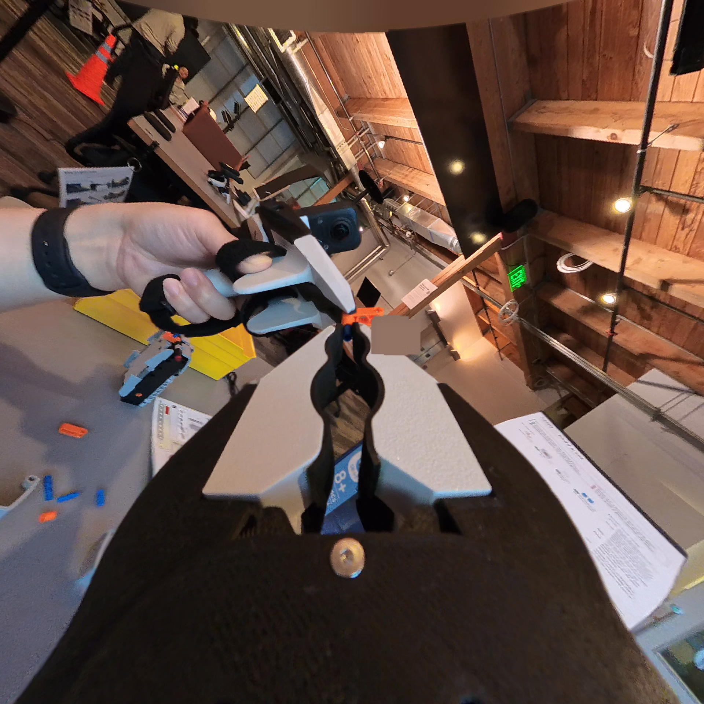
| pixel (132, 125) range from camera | 1.22 m |
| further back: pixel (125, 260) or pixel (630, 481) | Pixel (630, 481) |
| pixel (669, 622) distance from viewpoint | 2.77 m |
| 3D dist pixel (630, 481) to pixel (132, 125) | 5.24 m |
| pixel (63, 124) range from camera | 2.53 m |
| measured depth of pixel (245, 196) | 2.30 m |
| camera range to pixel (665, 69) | 1.89 m |
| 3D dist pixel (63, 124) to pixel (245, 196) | 1.83 m |
